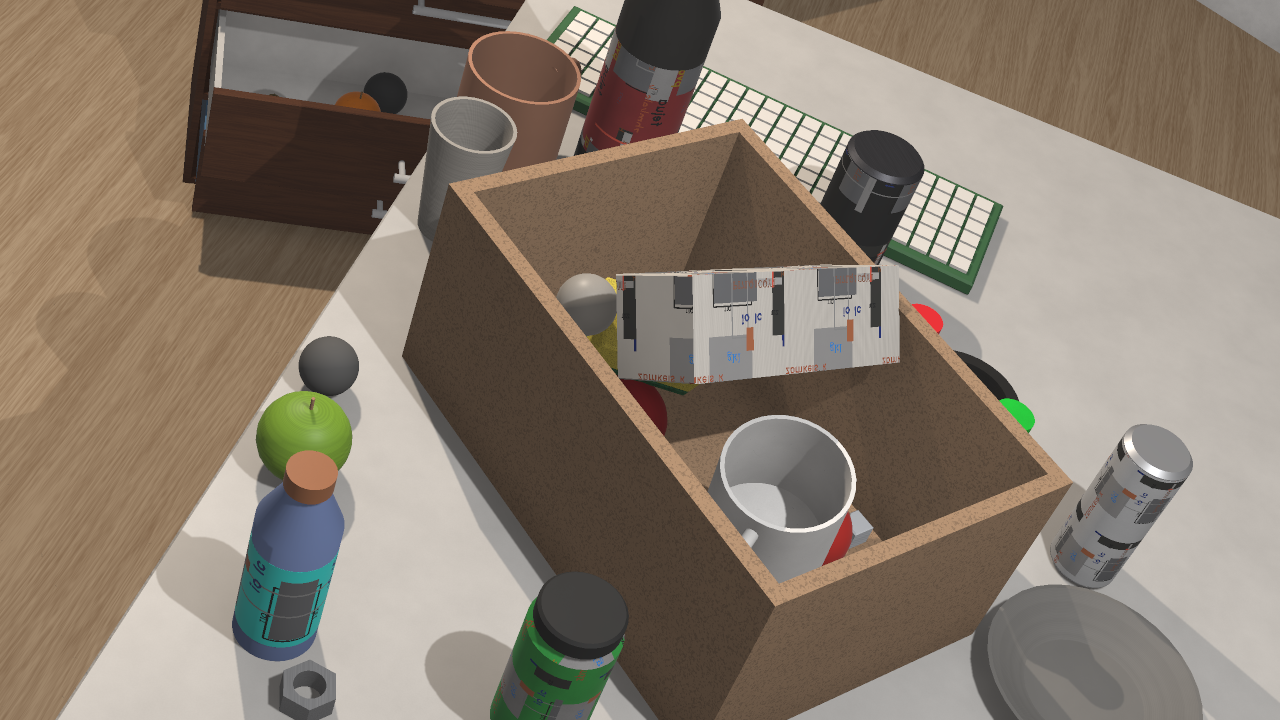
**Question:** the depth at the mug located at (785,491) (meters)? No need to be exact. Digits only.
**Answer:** 1.3

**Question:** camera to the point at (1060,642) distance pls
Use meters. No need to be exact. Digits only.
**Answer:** 1.4

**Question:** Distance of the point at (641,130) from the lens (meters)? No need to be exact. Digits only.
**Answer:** 1.5

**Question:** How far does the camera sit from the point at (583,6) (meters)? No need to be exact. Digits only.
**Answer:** 1.8

